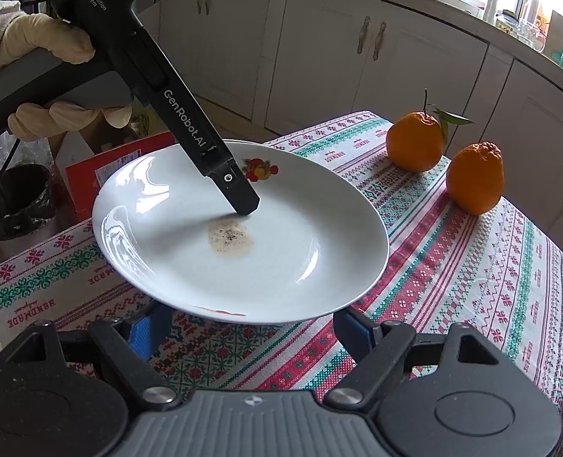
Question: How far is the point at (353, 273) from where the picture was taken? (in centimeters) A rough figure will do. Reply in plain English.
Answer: The depth of the point at (353, 273) is 15 cm.

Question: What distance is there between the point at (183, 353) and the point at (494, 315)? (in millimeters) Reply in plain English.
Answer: The distance of the point at (183, 353) from the point at (494, 315) is about 277 mm.

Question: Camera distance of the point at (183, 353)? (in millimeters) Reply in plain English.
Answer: The point at (183, 353) lies at roughly 177 mm from the camera.

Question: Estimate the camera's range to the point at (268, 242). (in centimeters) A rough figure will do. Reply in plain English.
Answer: The point at (268, 242) sits 18 cm from the camera.

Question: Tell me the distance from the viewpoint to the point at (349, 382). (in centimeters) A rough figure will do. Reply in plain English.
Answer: The range from the camera to the point at (349, 382) is 6 cm.

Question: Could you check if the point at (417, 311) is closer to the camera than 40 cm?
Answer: Yes.

